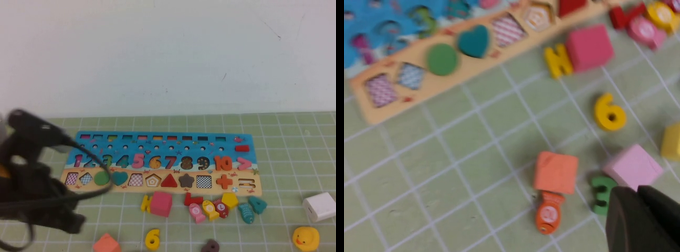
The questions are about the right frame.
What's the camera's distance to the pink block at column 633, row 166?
31.3 cm
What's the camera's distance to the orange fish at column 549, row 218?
31.7 cm
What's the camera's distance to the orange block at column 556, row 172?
30.3 cm
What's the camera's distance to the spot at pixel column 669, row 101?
36.4 cm
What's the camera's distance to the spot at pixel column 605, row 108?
35.0 cm
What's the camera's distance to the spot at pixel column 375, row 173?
33.4 cm
